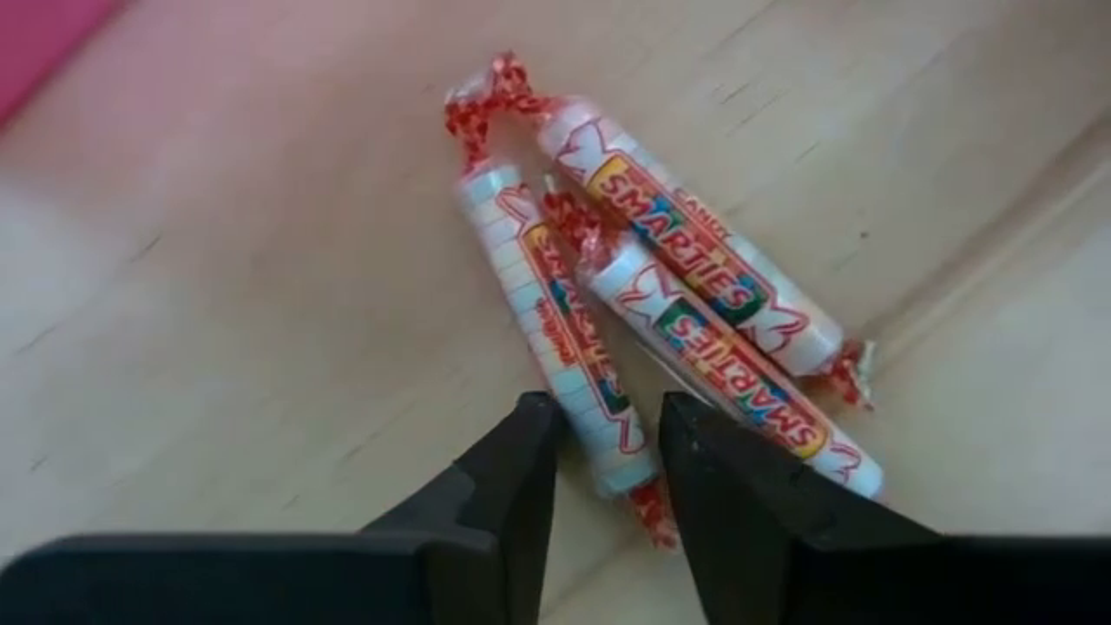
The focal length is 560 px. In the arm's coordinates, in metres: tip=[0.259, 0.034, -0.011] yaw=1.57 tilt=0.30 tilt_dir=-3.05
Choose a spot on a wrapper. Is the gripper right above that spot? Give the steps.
Wrapper: pixel (707, 254)
Where the gripper would land: (612, 415)
Offset right in the picture ≈ 0.015 m
Offset up in the picture ≈ 0.030 m
Picture right, in the arm's axes = (cos(yaw), sin(yaw)) = (cos(1.57), sin(1.57)) = (0.001, 1.000)
Picture up, in the arm's axes = (-sin(yaw), cos(yaw)) = (-1.000, 0.001)
Move = offset right * picture right + offset up * picture up = 0.015 * (0.001, 1.000) + 0.030 * (-1.000, 0.001) = (-0.030, 0.015) m
Goal = tip + move = (0.259, 0.034) + (-0.030, 0.015) = (0.229, 0.049) m
Length of the move = sqrt((-0.030)^2 + 0.015^2) = 0.034 m
Lined up (within 0.02 m)? 0.034 >= 0.02, so no
